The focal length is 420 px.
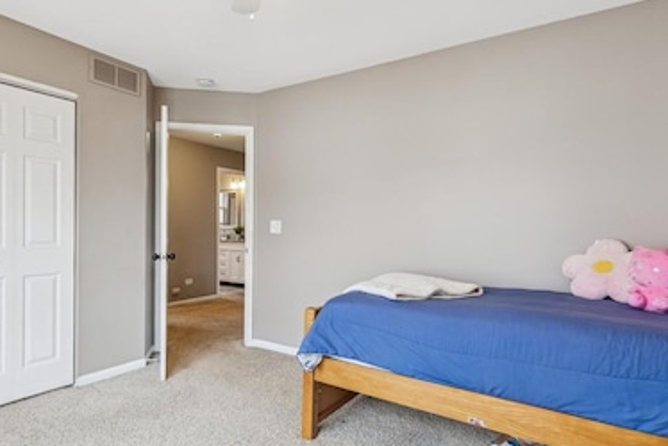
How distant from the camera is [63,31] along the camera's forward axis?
2529 mm

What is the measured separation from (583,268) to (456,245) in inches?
30.0

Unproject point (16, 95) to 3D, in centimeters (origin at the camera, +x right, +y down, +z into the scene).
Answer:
(-194, -77, 239)

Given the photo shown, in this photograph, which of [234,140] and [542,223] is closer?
[542,223]

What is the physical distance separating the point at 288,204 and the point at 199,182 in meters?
2.91

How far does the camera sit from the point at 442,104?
9.99 ft

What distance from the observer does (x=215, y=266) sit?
638 cm

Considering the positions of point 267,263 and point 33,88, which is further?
point 267,263

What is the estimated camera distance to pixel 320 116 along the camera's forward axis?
3.53m

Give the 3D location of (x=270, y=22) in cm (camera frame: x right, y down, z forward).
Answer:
(-40, -120, 253)

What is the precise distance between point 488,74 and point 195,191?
4383 millimetres

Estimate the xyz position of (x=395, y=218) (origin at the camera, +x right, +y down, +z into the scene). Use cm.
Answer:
(43, -3, 321)

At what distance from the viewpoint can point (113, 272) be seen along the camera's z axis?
2969 millimetres

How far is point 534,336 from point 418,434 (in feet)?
3.06

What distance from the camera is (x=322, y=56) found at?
10.1 feet

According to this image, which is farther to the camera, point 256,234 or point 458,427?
point 256,234

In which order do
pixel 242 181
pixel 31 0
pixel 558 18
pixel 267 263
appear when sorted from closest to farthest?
pixel 31 0, pixel 558 18, pixel 267 263, pixel 242 181

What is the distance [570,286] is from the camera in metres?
2.54

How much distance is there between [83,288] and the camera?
2754mm

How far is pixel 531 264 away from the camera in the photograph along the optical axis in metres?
2.74

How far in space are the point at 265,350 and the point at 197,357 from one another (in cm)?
60

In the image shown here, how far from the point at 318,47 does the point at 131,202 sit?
5.87ft

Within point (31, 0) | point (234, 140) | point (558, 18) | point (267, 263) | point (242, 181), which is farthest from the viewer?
point (242, 181)
